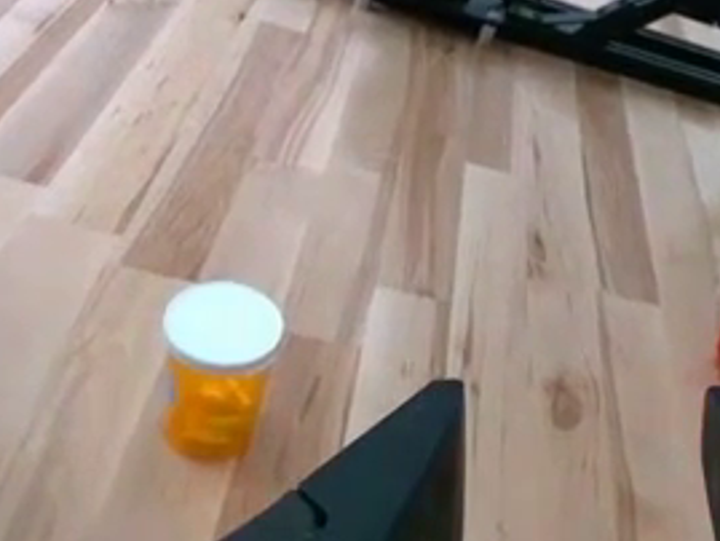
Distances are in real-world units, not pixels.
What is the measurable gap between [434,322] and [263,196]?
129 mm

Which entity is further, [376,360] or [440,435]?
[376,360]

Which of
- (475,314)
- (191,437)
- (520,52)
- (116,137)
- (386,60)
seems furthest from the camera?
(520,52)

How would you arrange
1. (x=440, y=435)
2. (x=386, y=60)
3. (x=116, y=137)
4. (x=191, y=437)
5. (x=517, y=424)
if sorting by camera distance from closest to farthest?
1. (x=440, y=435)
2. (x=191, y=437)
3. (x=517, y=424)
4. (x=116, y=137)
5. (x=386, y=60)

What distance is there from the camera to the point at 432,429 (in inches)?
3.52

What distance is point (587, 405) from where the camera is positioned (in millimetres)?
447

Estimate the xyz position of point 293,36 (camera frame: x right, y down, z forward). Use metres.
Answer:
(-0.047, -0.175, 0.671)

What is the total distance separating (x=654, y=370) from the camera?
47.6 centimetres

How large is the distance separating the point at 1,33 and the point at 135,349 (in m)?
0.276

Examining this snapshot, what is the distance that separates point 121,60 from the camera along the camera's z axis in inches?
23.42

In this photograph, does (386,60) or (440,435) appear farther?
(386,60)

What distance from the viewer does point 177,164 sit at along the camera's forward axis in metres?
0.526

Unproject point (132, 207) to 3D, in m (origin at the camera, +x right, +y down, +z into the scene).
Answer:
(-0.118, -0.033, 0.492)

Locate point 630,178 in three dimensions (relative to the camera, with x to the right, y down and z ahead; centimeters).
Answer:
(20.2, -6.9, 62.7)

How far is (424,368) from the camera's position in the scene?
446 millimetres

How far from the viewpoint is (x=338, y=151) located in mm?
570

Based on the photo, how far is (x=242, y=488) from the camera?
0.376 meters

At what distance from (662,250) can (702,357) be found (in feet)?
0.326

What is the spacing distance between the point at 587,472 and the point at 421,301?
0.131 metres

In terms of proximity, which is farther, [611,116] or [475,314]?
[611,116]

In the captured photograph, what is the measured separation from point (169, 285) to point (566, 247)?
24.2 centimetres

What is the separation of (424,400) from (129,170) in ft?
1.449

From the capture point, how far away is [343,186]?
54.4 centimetres
